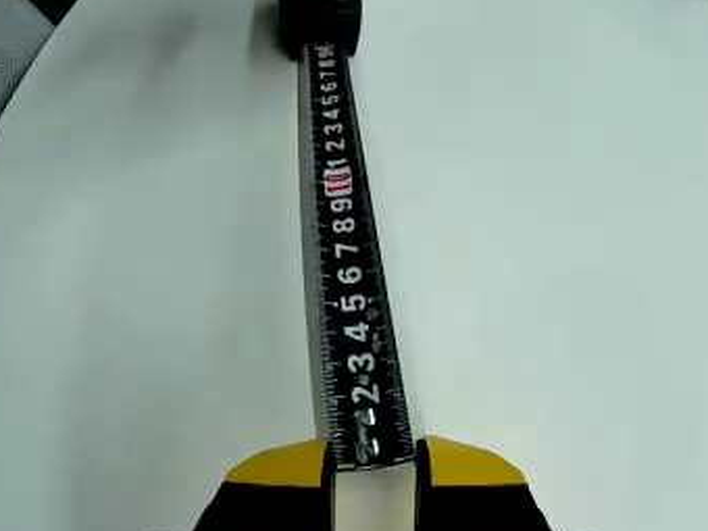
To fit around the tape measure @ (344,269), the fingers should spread 1in.
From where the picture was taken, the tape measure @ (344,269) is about 6in away.
